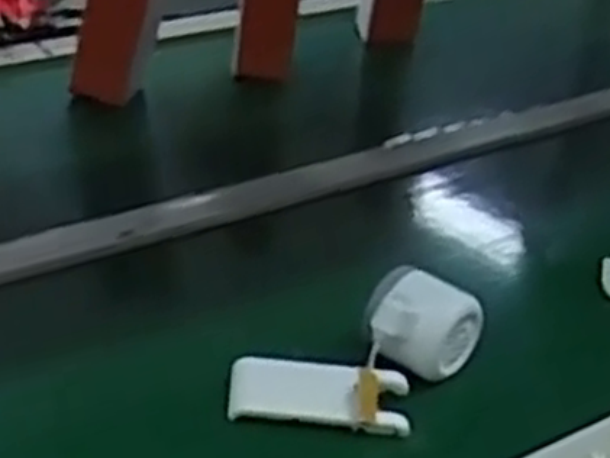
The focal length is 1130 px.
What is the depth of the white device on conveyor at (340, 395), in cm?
67.0
